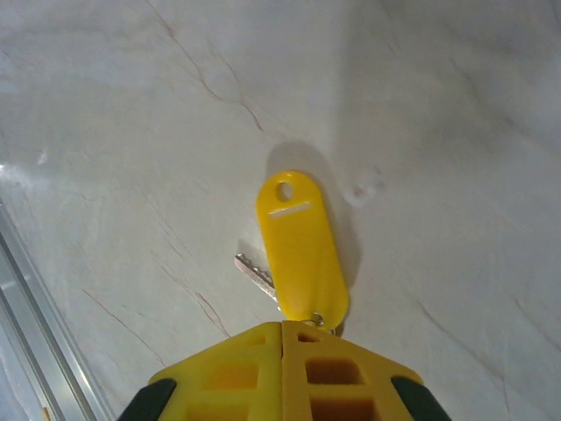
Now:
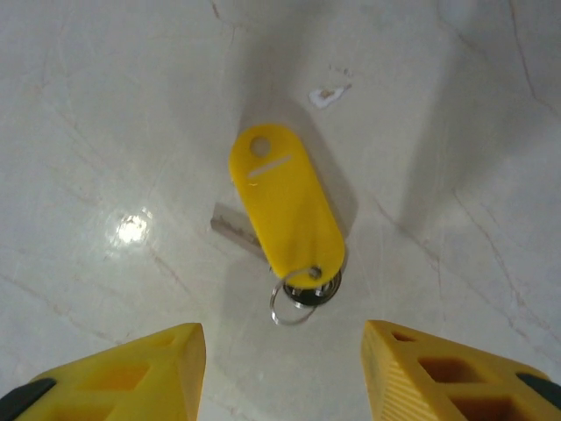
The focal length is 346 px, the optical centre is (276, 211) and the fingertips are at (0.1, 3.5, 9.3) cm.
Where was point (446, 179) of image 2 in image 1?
[505, 282]
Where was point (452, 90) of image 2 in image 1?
[507, 186]
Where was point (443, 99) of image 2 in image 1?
[495, 196]
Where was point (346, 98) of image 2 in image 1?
[379, 197]
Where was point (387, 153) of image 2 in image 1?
[429, 254]
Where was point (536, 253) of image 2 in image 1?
out of view
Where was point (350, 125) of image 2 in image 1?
[385, 224]
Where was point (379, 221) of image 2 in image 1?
[426, 326]
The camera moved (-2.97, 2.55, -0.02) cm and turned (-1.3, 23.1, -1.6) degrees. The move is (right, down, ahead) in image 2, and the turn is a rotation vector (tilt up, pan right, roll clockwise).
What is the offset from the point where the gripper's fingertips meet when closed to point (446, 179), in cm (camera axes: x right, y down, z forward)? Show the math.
Match in image 1: (505, 282)
Lens distortion: small
Corrected for the turn = (505, 282) rotated by (1.3, -23.1, 1.6) degrees = (337, 267)
Disparity in x = 337 - 446 = -109 px
Pixels from centre = 337 - 276 = 61 px
Depth = (focal length × move right - pixels from centre × move ahead) / disparity = (346 × (-2.97) - 61 × (-0.02)) / (-109) = (-1027.62 - (-1.22)) / (-109) = -1026.4 / (-109) = 9.4 cm
Right of the camera = (x - centre x) × depth / focal length = (446 - 276) × 9.4 / 346 = 4.6 cm
Down from the camera = (y - centre y) × depth / focal length = (179 - 211) × 9.4 / 346 = -0.9 cm
Offset = (right, down, depth) - fingertips = (4.6, -0.9, 9.4) - (0.1, 3.5, 9.3) = (4.5, -4.4, 0.1) cm
Between the fingers? no
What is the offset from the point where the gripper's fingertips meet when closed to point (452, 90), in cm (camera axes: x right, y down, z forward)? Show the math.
Match in image 1: (507, 186)
Lens distortion: small
Corrected for the turn = (507, 186) rotated by (1.3, -23.1, 1.6) degrees = (342, 186)
Disparity in x = 342 - 452 = -110 px
Pixels from centre = 342 - 276 = 66 px
Depth = (focal length × move right - pixels from centre × move ahead) / disparity = (346 × (-2.97) - 66 × (-0.02)) / (-110) = (-1027.62 - (-1.32)) / (-110) = -1026.3 / (-110) = 9.3 cm
Right of the camera = (x - centre x) × depth / focal length = (452 - 276) × 9.3 / 346 = 4.7 cm
Down from the camera = (y - centre y) × depth / focal length = (90 - 211) × 9.3 / 346 = -3.3 cm
Offset = (right, down, depth) - fingertips = (4.7, -3.3, 9.3) - (0.1, 3.5, 9.3) = (4.6, -6.8, 0.0) cm
Between the fingers? no
